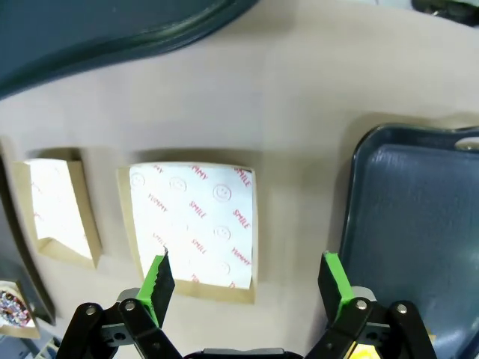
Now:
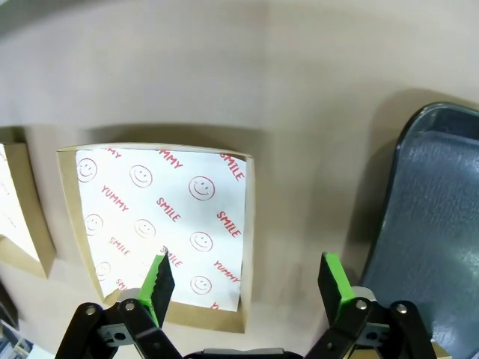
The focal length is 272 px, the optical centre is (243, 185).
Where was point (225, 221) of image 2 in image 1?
[239, 217]
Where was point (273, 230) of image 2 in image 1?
[274, 223]
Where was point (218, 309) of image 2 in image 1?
[234, 287]
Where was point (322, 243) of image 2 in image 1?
[310, 234]
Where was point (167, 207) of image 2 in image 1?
[197, 208]
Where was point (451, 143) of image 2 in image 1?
[406, 152]
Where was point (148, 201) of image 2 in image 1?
[183, 204]
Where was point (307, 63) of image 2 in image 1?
[290, 104]
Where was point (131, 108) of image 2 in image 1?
[170, 137]
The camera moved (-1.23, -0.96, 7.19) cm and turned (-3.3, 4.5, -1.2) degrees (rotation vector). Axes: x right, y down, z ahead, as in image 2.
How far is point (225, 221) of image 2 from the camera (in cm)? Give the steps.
Same point in image 1: (239, 217)
Lens distortion: small
With the camera's turn undone = (239, 217) rotated by (3.3, -4.5, 1.2) degrees = (217, 201)
Disparity in y = 201 − 221 = -20 px
Pixels from centre = 201 − 185 = 16 px
Depth = (focal length × move down − pixels from centre × move ahead) ÷ disparity = (272 × (-0.96) − 16 × 7.19) ÷ (-20) = (-261.12 − 115.04) ÷ (-20) = -376.16 ÷ (-20) = 18.8 cm
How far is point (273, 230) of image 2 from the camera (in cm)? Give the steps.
Same point in image 1: (274, 223)
Lens distortion: small
With the camera's turn undone = (274, 223) rotated by (3.3, -4.5, 1.2) degrees = (252, 207)
Disparity in y = 207 − 230 = -23 px
Pixels from centre = 207 − 185 = 22 px
Depth = (focal length × move down − pixels from centre × move ahead) ÷ disparity = (272 × (-0.96) − 22 × 7.19) ÷ (-23) = (-261.12 − 158.18) ÷ (-23) = -419.3 ÷ (-23) = 18.2 cm
